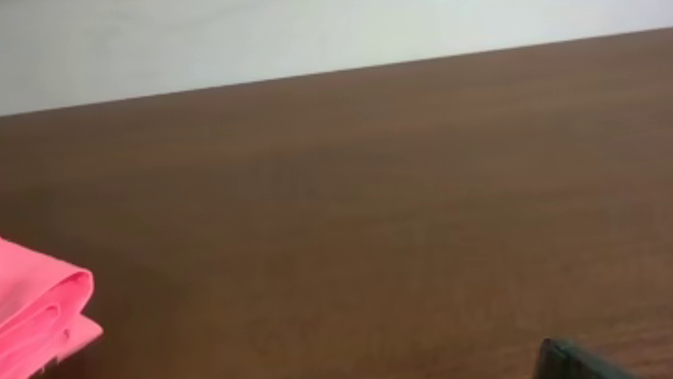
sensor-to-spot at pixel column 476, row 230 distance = 40 centimeters
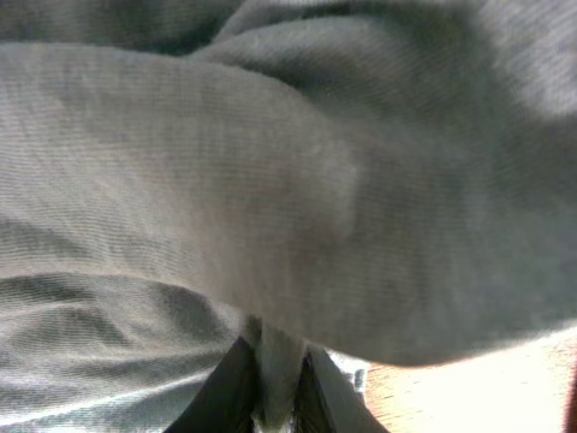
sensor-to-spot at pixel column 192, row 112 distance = 6 centimeters
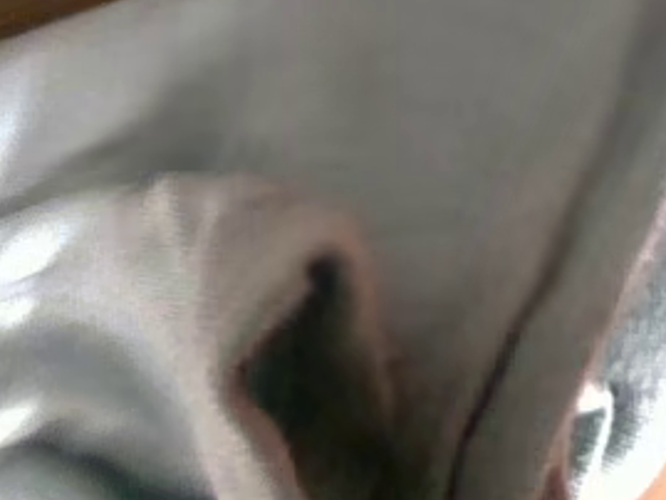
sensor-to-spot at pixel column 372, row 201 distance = 16 centimeters
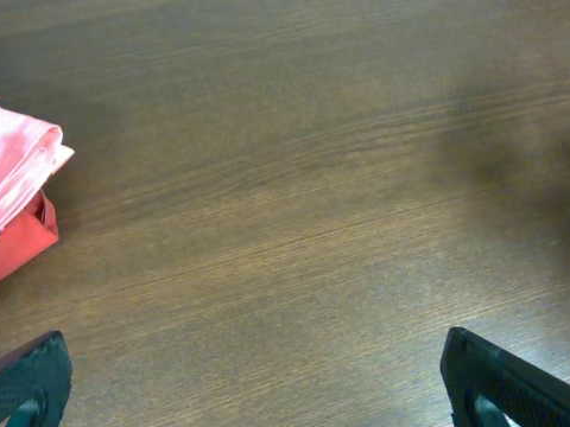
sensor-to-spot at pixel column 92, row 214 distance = 33 centimeters
